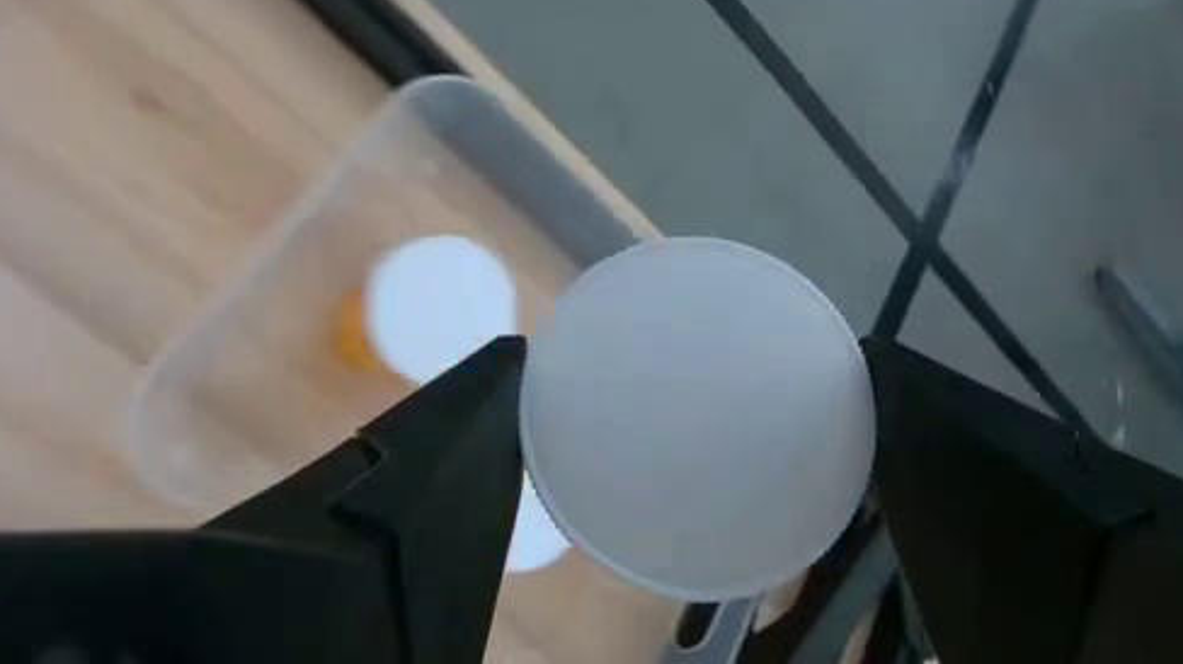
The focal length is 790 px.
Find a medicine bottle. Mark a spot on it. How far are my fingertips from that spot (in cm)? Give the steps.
Where the fingertips would meet: at (707, 366), depth: about 10.9 cm
Medicine bottle: at (694, 415), depth: about 9.7 cm
Ahead = object depth - fingertip depth = 9.7 - 10.9 = -1.2 cm
Right of the fingertips: about -0.3 cm
Down from the fingertips: about 0.4 cm
Total distance = sqrt(ahead^2 + right^2 + down^2) = sqrt((-1.2)^2 + (-0.3)^2 + 0.4^2) = 1.3 cm
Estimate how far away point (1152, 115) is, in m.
2.73
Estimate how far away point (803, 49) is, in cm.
175.7
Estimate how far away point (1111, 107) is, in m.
2.57
